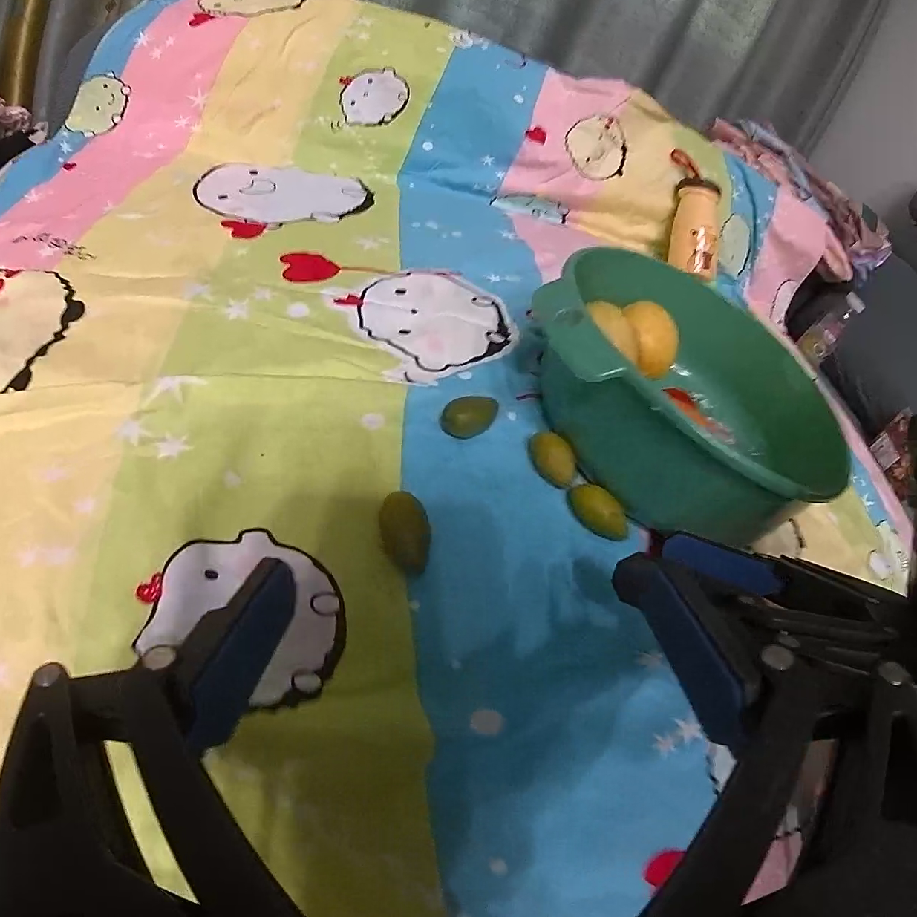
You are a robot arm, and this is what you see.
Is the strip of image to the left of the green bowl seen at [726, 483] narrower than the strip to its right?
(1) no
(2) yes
(1) no
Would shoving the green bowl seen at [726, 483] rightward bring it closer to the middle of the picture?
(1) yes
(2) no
(2) no
